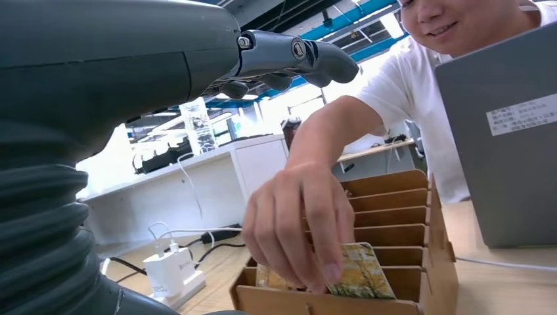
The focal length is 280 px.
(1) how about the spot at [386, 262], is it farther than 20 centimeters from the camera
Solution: yes
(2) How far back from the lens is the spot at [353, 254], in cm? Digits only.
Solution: 20.5
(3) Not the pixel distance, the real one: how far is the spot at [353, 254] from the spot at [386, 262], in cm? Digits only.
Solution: 7.0
